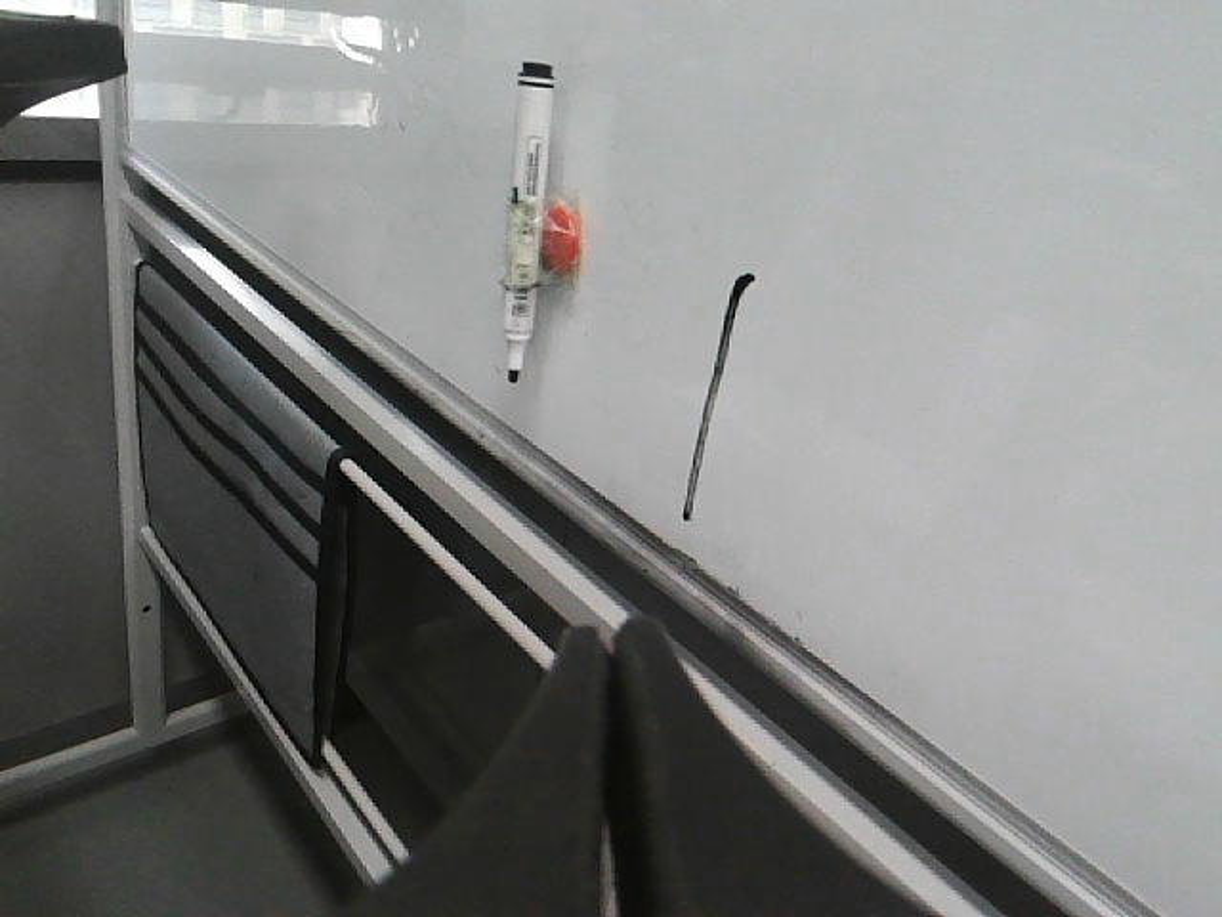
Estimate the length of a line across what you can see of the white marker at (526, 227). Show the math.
Physical size ≈ 13.7 cm
Edge pixels: (516, 381), (537, 63)
Size in pixels = √((537 - 516)² + (381 - 63)²) = 319 px
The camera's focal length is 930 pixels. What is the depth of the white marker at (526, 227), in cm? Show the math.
Depth = focal length × physical size / size in pixels = 930 × 13.7 / 319 = 39.9 cm
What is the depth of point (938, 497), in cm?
29.9
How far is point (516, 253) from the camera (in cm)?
40.5
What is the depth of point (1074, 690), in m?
0.277
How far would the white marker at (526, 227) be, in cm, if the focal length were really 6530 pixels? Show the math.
Depth = focal length × physical size / size in pixels = 6530 × 13.7 / 319 = 280.4 cm
